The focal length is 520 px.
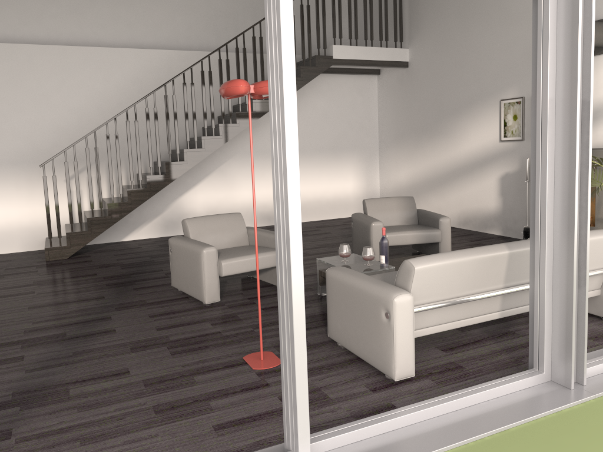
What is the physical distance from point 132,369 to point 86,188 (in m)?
5.30

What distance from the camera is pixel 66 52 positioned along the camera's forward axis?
7.72 meters

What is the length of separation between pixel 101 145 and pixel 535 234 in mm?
6845

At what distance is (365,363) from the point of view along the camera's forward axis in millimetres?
3314

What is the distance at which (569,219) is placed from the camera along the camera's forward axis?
9.00 feet

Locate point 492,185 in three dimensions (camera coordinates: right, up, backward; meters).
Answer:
(2.77, 0.30, -7.57)

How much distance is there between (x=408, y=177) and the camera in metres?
9.37

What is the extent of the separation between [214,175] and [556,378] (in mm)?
6759

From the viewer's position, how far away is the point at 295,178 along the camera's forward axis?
2.08m

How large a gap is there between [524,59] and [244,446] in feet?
20.6

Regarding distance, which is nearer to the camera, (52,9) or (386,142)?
(52,9)

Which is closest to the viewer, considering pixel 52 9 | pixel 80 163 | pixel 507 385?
pixel 507 385

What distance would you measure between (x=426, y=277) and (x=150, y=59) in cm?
664

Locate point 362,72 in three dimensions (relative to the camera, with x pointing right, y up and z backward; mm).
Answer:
(1138, 2499, -9746)

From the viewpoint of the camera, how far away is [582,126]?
274 cm

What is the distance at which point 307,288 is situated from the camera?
16.8ft

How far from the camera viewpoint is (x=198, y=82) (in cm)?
859

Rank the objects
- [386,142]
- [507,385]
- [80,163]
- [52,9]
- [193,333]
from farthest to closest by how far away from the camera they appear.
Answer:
[386,142] → [52,9] → [80,163] → [193,333] → [507,385]

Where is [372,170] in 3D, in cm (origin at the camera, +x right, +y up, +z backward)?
(138, 69, -1015)

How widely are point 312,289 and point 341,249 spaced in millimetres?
670

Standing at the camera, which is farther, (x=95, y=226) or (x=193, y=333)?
(x=95, y=226)

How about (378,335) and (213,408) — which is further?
(378,335)

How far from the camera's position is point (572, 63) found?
2.65 m
